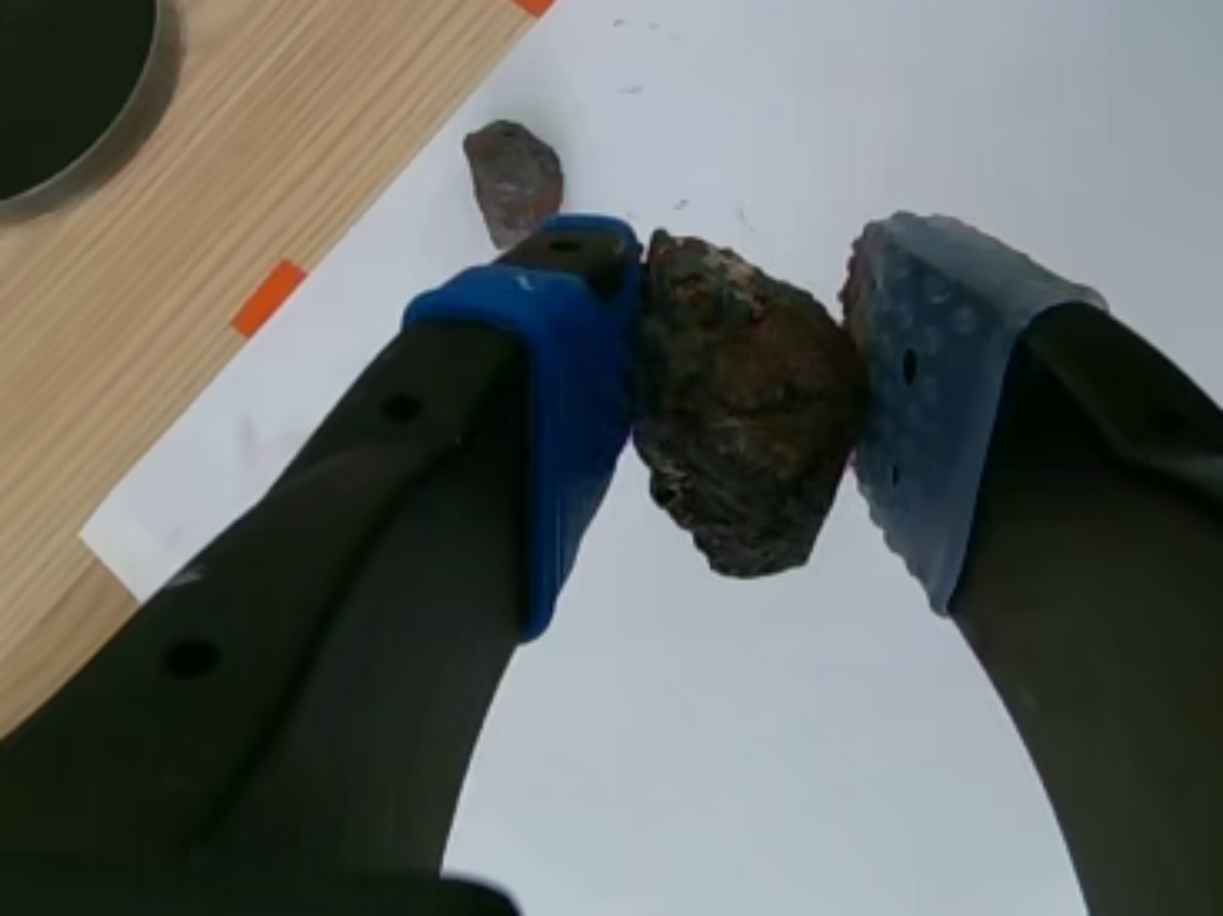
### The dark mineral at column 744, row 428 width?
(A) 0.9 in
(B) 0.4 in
A

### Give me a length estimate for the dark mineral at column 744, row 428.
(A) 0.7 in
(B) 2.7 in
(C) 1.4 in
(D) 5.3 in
C

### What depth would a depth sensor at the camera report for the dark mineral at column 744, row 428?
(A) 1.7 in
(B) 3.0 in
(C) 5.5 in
C

